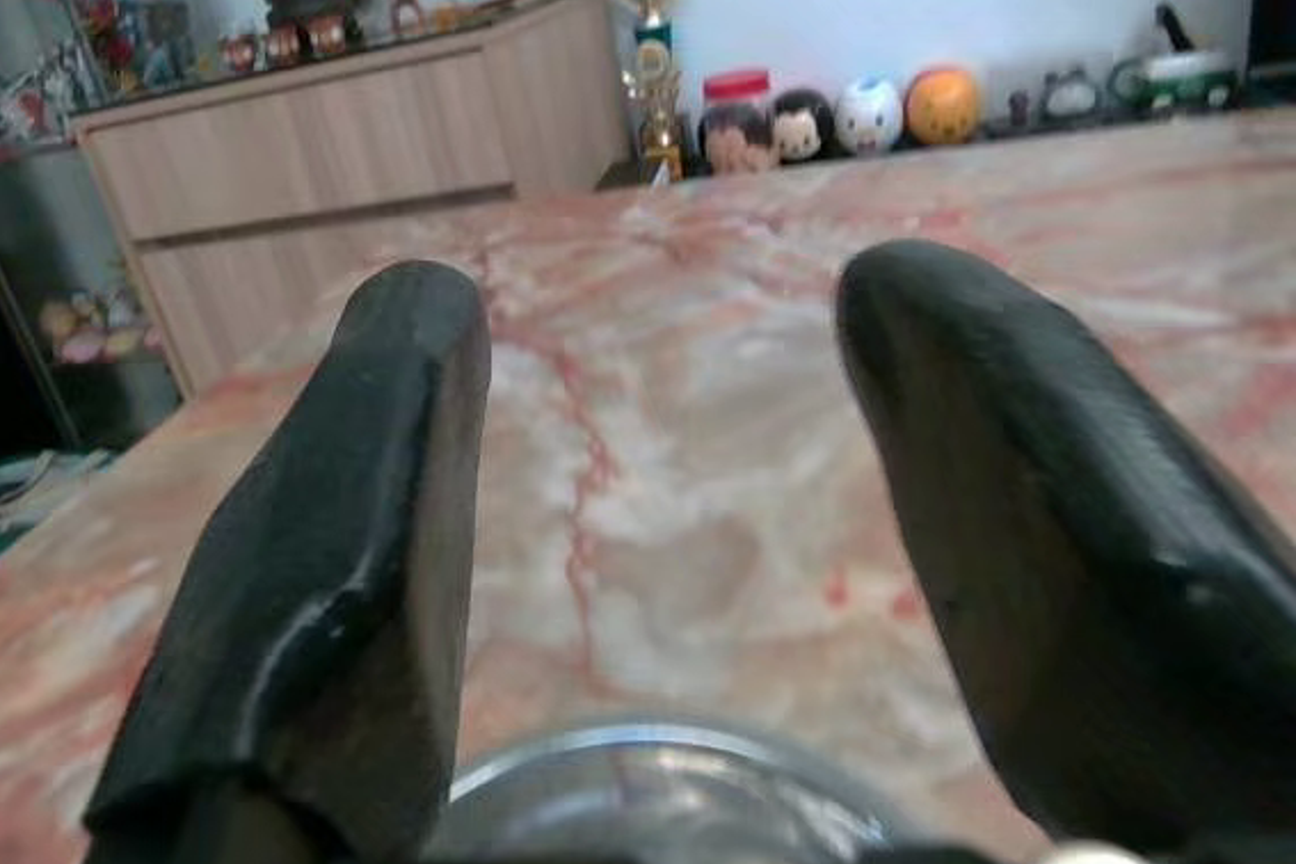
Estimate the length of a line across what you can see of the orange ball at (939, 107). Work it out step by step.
Actual size ≈ 9.8 cm
Edges: (908, 107), (979, 107)
Size in pixels = 979 − 908 = 71 px
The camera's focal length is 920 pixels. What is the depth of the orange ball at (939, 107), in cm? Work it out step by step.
Depth = focal length × actual size ÷ size in pixels = 920 × 9.8 ÷ 71 = 127.0 cm
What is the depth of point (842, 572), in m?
0.337
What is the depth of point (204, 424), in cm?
58.8
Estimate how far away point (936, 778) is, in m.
0.253
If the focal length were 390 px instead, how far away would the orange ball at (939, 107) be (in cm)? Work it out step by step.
Depth = focal length × actual size ÷ size in pixels = 390 × 9.8 ÷ 71 = 53.8 cm
